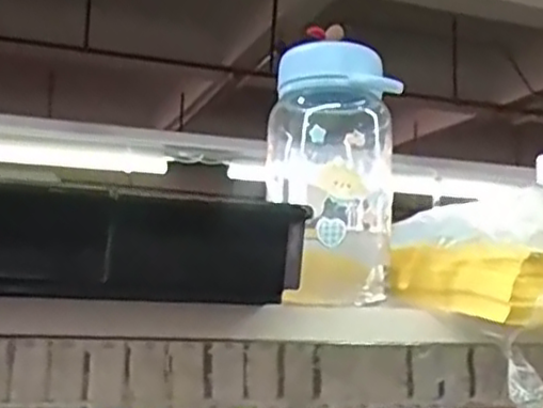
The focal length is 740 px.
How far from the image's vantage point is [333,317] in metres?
0.399

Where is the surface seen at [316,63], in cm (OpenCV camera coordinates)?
(2.7, -8.6, 45.4)

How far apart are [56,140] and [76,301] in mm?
1076

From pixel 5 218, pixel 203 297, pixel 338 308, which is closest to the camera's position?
pixel 5 218

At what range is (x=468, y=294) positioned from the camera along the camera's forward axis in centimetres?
42.0

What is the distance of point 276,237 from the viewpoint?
1.164ft

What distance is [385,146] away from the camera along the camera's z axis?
0.456 meters

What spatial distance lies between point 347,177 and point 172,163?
3.387 feet

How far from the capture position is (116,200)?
321mm

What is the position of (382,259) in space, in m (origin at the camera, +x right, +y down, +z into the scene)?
(0.067, 0.033, 0.450)

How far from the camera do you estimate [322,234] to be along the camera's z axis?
420 millimetres

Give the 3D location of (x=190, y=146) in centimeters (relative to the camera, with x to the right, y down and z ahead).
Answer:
(-16.2, -11.4, 147.7)

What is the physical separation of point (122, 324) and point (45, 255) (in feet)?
0.180

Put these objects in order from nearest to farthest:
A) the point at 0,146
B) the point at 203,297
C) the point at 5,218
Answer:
the point at 5,218, the point at 203,297, the point at 0,146

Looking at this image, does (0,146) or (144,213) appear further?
(0,146)

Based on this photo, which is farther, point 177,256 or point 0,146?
point 0,146

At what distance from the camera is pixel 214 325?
1.229 feet

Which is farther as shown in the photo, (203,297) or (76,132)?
(76,132)

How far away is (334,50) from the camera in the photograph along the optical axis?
1.483ft

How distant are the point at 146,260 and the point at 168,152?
1115 mm

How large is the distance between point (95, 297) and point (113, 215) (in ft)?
0.144

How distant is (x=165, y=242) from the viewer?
13.45 inches
